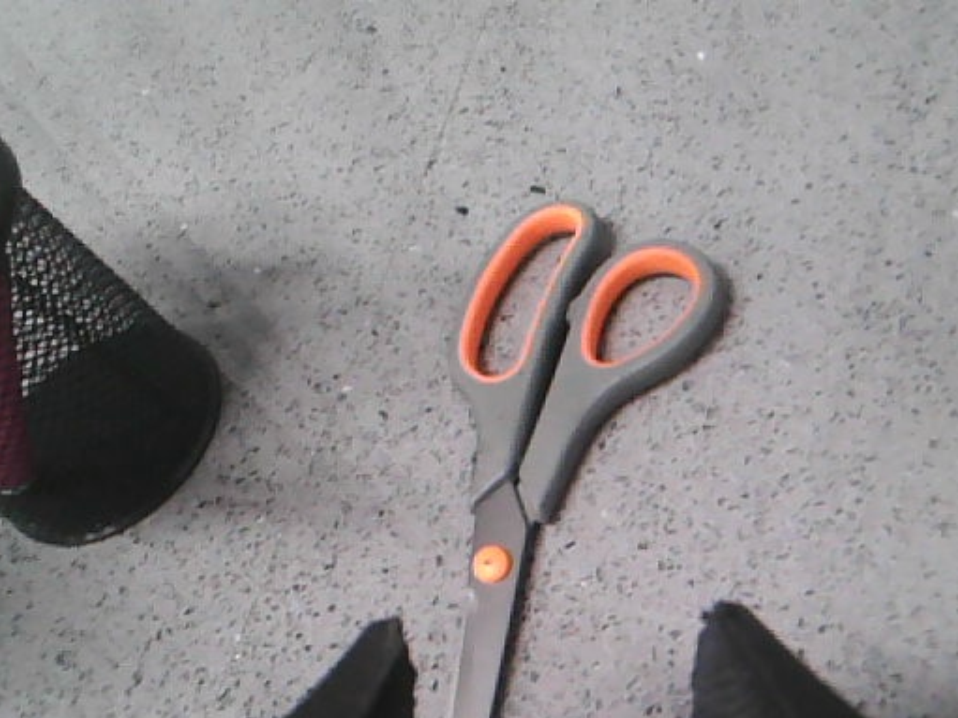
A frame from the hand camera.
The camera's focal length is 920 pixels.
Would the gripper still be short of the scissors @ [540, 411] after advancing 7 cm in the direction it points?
Yep
